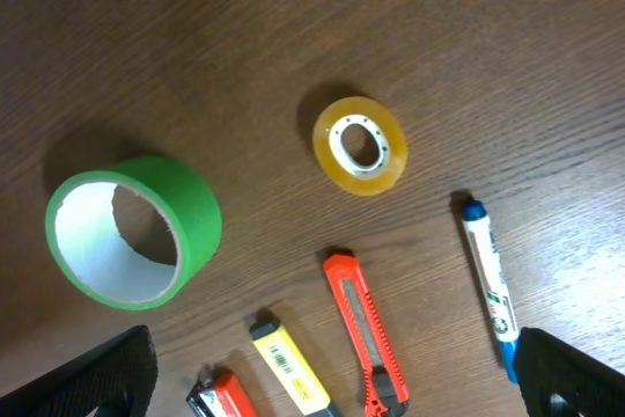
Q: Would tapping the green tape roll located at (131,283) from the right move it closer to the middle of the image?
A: no
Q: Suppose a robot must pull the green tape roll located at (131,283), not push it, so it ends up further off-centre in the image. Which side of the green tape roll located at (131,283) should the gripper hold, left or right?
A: left
